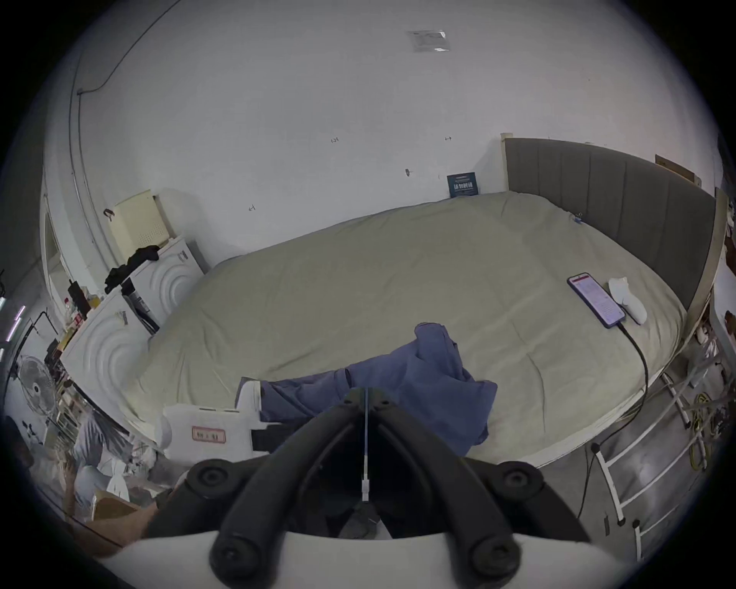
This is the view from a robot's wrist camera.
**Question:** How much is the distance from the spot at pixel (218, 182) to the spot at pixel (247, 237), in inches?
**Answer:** 17.4 inches

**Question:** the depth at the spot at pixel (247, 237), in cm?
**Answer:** 132.2 centimetres

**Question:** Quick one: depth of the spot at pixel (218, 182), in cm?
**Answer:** 108.7 centimetres

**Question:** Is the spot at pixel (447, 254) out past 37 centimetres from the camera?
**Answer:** yep

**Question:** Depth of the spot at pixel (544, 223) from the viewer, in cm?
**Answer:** 55.4 centimetres

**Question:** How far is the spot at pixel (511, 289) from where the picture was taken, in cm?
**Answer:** 41.7 centimetres

